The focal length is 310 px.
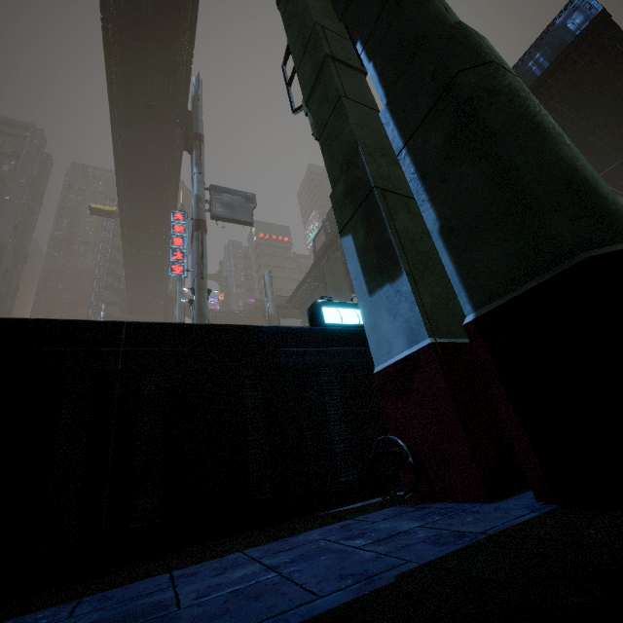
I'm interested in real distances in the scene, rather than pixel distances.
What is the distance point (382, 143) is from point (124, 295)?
62.3 meters

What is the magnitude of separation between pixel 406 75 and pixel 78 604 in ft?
14.5

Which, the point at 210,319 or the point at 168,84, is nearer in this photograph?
the point at 168,84

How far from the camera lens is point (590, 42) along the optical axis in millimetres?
12461

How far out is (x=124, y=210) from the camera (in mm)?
35188

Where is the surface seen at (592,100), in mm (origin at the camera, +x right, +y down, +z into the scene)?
(13967, -10481, 15492)

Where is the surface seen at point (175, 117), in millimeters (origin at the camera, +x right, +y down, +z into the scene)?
(-11273, -16122, 25859)

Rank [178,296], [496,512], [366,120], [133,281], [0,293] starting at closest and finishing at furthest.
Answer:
[496,512], [366,120], [178,296], [133,281], [0,293]

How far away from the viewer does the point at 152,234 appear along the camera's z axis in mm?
37625

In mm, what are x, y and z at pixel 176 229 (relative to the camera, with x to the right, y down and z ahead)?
(-8751, -5339, 20219)

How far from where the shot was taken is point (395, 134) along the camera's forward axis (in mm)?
3018

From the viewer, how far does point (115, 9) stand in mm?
20578

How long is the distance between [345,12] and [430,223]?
11.8 feet

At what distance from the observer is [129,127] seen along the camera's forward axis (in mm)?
27109

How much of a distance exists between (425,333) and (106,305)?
64.4 meters

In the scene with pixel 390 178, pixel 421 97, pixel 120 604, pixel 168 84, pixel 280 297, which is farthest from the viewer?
pixel 280 297

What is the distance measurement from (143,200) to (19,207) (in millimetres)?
45058

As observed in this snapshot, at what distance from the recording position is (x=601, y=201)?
68.6 inches

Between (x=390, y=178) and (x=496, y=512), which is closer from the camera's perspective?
(x=496, y=512)

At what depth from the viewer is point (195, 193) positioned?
21703 mm

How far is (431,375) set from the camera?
8.02ft

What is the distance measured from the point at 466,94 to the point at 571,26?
16631 millimetres

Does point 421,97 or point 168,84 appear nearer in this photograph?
point 421,97
